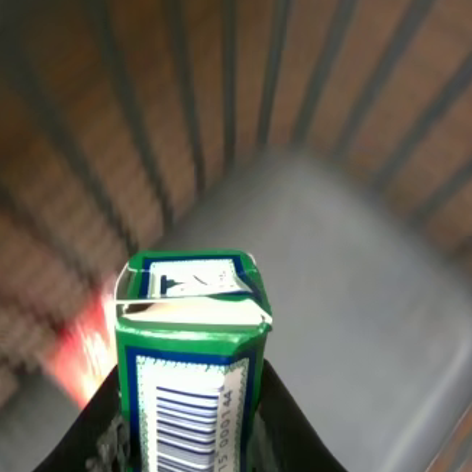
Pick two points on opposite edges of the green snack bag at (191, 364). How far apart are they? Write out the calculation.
Real size ≈ 2.1 cm
Endpoints: (119, 364), (261, 364)
Size in pixels = 261 − 119 = 142 px
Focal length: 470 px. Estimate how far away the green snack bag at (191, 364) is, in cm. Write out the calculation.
Depth = focal length × real size / size in pixels = 470 × 2.1 / 142 = 7.0 cm
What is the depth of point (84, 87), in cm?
19.2
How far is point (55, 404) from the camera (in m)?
0.325
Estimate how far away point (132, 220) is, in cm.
29.6
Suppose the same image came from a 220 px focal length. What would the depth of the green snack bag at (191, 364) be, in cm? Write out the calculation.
Depth = focal length × real size / size in pixels = 220 × 2.1 / 142 = 3.3 cm
